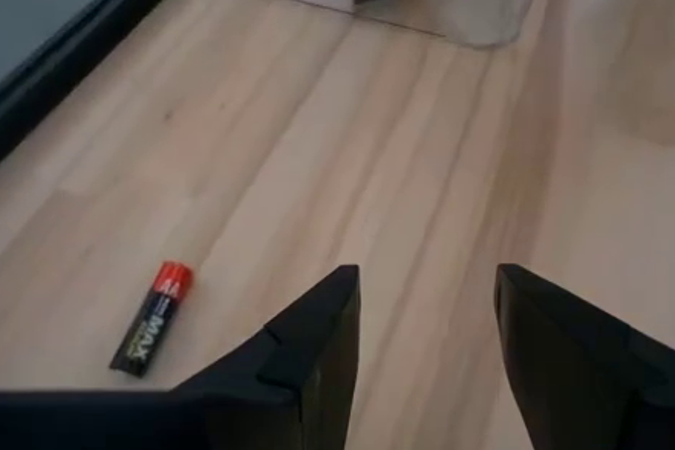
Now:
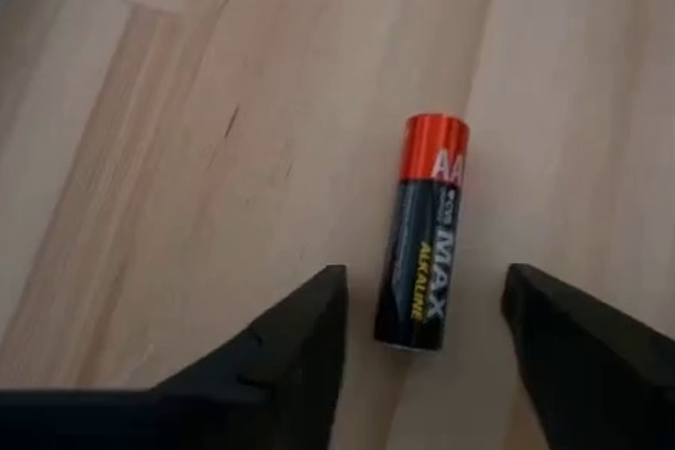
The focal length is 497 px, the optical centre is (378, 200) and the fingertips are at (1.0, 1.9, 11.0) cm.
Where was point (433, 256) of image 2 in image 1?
[147, 328]
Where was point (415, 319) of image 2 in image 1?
[127, 356]
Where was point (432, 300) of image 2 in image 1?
[139, 349]
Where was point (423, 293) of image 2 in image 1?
[135, 344]
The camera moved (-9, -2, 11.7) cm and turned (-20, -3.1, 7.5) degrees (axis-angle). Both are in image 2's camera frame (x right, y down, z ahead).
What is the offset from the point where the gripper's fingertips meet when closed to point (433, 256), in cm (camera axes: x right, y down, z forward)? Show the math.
Same point in image 1: (147, 328)
Lens distortion: small
Without the rotation = (147, 328) rotated by (20, 3.1, -7.5) degrees = (193, 177)
Parallax in x = 193 - 433 = -240 px
Pixels from centre = 193 - 378 = -185 px
Depth = (focal length · move right - pixels from centre · move ahead) / parallax = (497 · (-9) - (-185) · 11.7) / (-240) = (-4473 - (-2164.5)) / (-240) = -2308.5 / (-240) = 9.6 cm
Right of the camera = (x - centre x) · depth / focal length = (433 - 378) · 9.6 / 497 = 1.1 cm
Down from the camera = (y - centre y) · depth / focal length = (256 - 200) · 9.6 / 497 = 1.1 cm
Offset = (right, down, depth) - fingertips = (1.1, 1.1, 9.6) - (1.0, 1.9, 11.0) = (0.1, -0.8, -1.4) cm
Between the fingers? maybe
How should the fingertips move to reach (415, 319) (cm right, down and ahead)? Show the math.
Same point in image 1: (127, 356)
Lens distortion: small
Without the rotation = (127, 356) rotated by (20, 3.1, -7.5) degrees = (182, 204)
Parallax in x = 182 - 415 = -233 px
Pixels from centre = 182 - 378 = -196 px
Depth = (focal length · move right - pixels from centre · move ahead) / parallax = (497 · (-9) - (-196) · 11.7) / (-233) = (-4473 - (-2293.2)) / (-233) = -2179.8 / (-233) = 9.4 cm
Right of the camera = (x - centre x) · depth / focal length = (415 - 378) · 9.4 / 497 = 0.7 cm
Down from the camera = (y - centre y) · depth / focal length = (319 - 200) · 9.4 / 497 = 2.3 cm
Offset = (right, down, depth) - fingertips = (0.7, 2.3, 9.4) - (1.0, 1.9, 11.0) = (-0.3, 0.4, -1.6) cm
Between the fingers? yes
